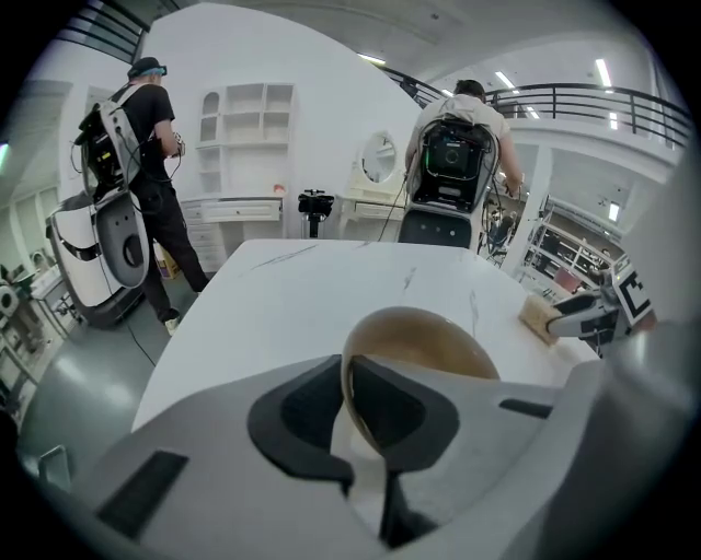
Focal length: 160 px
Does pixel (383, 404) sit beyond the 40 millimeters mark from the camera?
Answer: Yep
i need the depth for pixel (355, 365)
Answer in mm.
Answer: 96 millimeters
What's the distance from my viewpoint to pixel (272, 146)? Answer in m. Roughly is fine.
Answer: 1.34 meters
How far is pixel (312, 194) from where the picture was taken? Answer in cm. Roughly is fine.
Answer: 172 centimeters
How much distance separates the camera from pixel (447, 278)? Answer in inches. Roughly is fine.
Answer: 12 inches
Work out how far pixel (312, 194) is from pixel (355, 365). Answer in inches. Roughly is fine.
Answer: 77 inches
